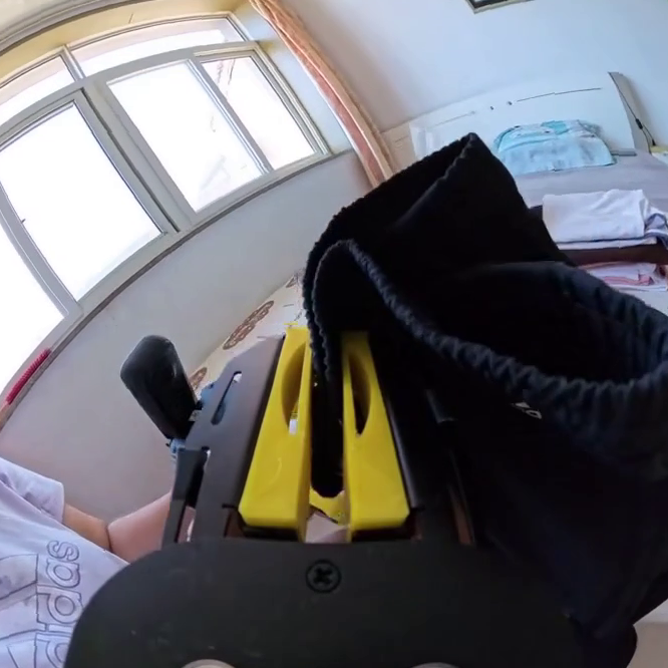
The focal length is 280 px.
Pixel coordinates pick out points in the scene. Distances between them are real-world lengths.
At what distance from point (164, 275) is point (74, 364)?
548 mm

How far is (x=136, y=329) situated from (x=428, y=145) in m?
2.15

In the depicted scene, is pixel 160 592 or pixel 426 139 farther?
pixel 426 139

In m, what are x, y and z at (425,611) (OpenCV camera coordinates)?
(0.017, 0.049, 0.033)

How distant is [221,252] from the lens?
127.7cm

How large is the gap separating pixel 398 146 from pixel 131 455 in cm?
255.6

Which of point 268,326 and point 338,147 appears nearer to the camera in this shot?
point 268,326

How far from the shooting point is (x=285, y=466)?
6.6 centimetres

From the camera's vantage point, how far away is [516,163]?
48.72 inches

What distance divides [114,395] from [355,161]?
209.2 centimetres

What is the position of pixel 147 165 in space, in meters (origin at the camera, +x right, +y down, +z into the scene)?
(-0.925, -0.884, 1.112)

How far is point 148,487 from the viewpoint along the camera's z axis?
1.01 metres

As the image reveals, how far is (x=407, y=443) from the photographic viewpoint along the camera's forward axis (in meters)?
0.07

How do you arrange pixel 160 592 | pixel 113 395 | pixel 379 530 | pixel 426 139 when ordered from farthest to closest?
pixel 426 139 > pixel 113 395 > pixel 379 530 > pixel 160 592

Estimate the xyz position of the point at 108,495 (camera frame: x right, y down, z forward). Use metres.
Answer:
(-1.030, 0.699, 0.878)

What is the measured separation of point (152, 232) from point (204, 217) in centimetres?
27.0

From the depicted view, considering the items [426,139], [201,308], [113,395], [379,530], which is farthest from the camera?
[426,139]

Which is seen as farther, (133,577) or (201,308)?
(201,308)

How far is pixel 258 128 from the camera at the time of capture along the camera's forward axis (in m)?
1.60

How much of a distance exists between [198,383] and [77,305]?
68.8 centimetres

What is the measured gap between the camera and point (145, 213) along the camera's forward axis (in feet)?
3.81

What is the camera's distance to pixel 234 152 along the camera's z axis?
1468 millimetres

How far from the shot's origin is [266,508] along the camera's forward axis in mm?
57
